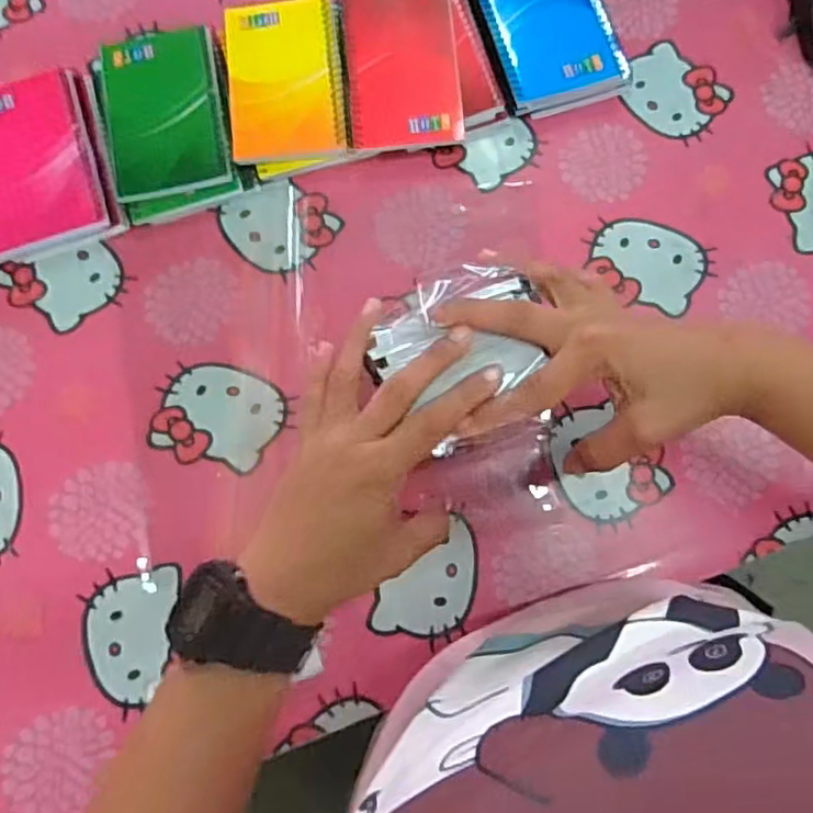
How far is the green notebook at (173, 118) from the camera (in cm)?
51.2
